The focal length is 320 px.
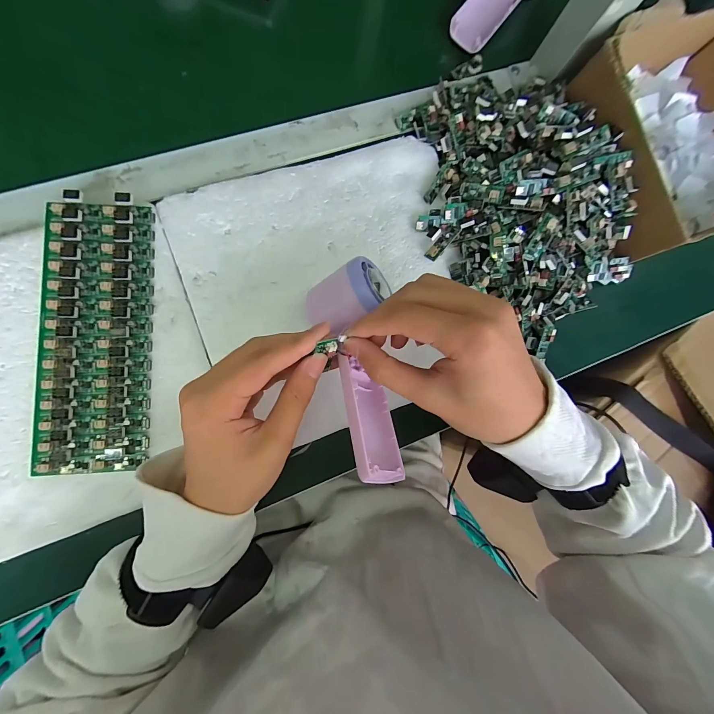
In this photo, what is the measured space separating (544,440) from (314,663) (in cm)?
19.6

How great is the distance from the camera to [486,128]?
29.3cm

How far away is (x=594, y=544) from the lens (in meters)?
0.246

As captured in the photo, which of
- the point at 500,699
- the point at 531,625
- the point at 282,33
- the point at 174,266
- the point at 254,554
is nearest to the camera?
the point at 500,699

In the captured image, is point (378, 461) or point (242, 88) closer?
point (378, 461)

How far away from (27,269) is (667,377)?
2.092 feet

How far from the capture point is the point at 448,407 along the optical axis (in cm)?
19.0

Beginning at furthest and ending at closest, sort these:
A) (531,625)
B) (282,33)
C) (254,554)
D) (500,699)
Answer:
(282,33) → (254,554) → (531,625) → (500,699)

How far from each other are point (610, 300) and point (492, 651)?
0.383m

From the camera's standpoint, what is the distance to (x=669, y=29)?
0.304 m

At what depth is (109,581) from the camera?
216mm

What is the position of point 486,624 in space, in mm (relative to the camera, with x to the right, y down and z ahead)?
(85, 175, 207)

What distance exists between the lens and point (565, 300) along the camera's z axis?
318 millimetres

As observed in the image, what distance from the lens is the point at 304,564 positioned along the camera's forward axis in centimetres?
27.6

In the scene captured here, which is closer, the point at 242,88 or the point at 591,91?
the point at 591,91

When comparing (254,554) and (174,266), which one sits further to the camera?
(174,266)

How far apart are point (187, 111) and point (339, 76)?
35.8cm

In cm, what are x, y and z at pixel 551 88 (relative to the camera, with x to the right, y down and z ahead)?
(20.3, -28.1, 33.2)

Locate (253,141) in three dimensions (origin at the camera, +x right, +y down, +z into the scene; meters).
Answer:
(-0.102, -0.211, 0.311)

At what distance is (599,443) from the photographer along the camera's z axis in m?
0.204

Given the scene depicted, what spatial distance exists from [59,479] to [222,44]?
0.851 m

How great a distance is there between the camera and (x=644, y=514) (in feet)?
0.718

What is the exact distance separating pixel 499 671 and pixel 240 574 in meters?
0.179
